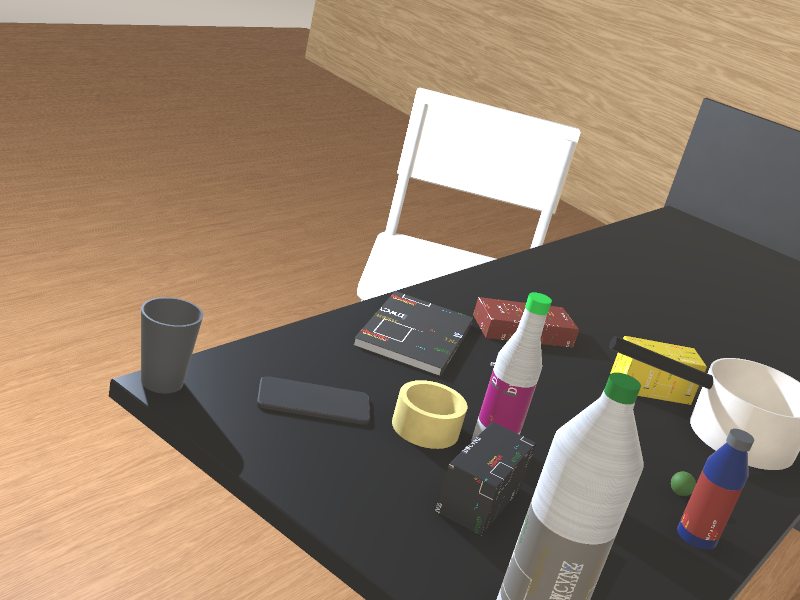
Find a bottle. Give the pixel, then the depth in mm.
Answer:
[516,371], 1250 mm

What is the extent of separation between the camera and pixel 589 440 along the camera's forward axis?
0.896m

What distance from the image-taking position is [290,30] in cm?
702.0

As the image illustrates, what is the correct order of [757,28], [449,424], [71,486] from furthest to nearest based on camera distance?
1. [757,28]
2. [71,486]
3. [449,424]

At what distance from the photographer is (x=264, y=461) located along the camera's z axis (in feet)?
3.885

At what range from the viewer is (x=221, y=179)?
3966 mm

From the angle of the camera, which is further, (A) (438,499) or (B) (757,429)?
(B) (757,429)

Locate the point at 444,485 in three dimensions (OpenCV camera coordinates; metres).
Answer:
(0.053, 0.221, 1.154)

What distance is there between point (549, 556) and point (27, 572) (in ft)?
4.164

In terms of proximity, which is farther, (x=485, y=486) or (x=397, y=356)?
(x=397, y=356)

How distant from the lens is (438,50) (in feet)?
17.570

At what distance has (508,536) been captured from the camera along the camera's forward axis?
3.810 ft

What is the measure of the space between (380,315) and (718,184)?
1321mm

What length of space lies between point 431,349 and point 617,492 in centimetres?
64.4

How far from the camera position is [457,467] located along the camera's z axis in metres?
1.138

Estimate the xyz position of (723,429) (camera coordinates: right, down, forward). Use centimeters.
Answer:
(48.4, 19.4, 145.1)

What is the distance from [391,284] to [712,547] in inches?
46.34

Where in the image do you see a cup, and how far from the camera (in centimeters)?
(167, 342), 122.3 centimeters

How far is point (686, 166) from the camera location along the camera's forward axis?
2.574 metres
